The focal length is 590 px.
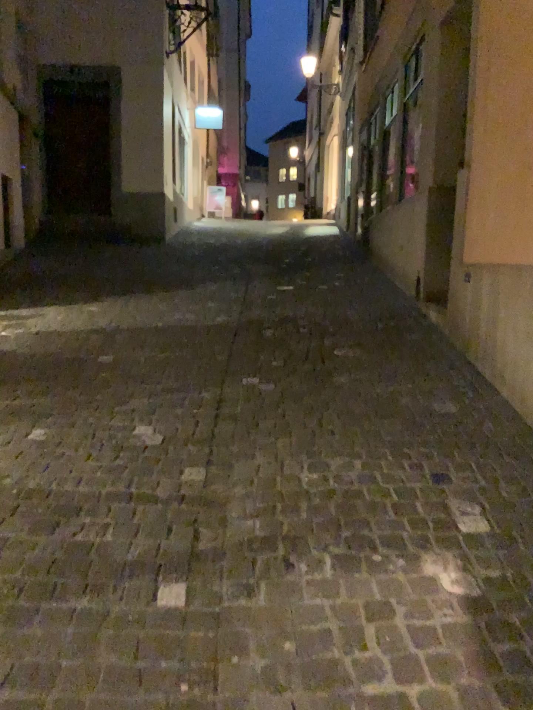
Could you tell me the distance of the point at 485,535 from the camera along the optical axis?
2.04 metres

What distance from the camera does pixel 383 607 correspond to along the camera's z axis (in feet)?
5.63

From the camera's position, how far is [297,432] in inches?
114

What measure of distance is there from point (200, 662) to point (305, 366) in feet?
8.00

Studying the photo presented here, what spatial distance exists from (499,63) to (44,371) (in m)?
3.24

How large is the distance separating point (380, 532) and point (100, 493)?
3.54 ft

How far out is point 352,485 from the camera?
2387 millimetres

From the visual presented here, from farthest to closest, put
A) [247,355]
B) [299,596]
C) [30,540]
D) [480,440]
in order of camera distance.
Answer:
[247,355]
[480,440]
[30,540]
[299,596]

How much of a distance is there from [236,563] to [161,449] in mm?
903

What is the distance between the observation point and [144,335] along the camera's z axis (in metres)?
4.49

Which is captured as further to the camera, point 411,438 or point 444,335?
point 444,335

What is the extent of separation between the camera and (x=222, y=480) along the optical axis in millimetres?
2463

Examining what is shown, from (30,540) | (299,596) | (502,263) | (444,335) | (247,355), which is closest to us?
(299,596)

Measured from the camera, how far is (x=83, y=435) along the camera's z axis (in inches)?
111

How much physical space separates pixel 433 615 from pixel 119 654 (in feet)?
2.85

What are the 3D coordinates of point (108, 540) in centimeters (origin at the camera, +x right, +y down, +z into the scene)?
(-54, 66, 204)

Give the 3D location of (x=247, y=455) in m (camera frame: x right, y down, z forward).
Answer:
(-0.08, 0.49, 2.68)

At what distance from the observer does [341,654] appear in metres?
1.56

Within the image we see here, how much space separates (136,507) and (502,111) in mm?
2978

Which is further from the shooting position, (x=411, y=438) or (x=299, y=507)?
(x=411, y=438)

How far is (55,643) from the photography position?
1587mm

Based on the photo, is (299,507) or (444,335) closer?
(299,507)

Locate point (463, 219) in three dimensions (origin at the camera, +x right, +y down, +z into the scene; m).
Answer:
(1.28, -0.83, 3.84)
